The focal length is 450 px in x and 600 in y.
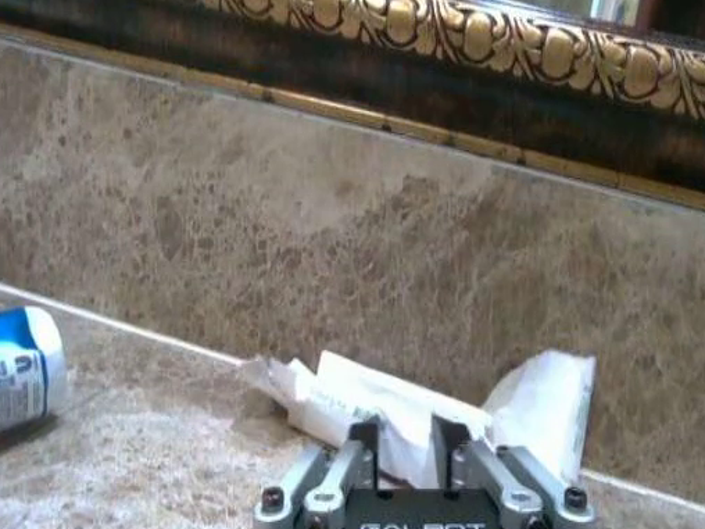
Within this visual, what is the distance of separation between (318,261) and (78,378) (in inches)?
5.46

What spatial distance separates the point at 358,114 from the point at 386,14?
1.67 inches

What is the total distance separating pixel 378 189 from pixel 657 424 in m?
0.186

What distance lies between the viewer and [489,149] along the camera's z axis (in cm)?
24.5

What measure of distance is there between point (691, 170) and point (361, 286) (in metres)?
0.181

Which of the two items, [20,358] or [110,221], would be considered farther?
[110,221]

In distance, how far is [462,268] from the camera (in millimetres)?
253

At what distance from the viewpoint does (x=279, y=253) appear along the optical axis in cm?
27.7

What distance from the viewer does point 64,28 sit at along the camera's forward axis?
0.956ft

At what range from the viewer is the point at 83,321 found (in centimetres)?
30.6

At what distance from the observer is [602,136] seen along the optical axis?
0.737ft

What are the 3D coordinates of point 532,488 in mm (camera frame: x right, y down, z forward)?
(56, 52, 134)

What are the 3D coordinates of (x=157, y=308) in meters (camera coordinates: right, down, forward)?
(-0.126, 0.022, 0.302)

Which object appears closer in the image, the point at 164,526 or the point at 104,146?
the point at 164,526

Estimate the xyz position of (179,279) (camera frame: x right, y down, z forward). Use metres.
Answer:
(-0.110, 0.008, 0.295)

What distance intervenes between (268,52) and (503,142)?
0.135m

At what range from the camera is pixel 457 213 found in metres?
0.249

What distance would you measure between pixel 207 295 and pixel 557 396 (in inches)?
8.36

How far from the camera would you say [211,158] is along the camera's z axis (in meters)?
0.279

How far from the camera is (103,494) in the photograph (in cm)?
19.0
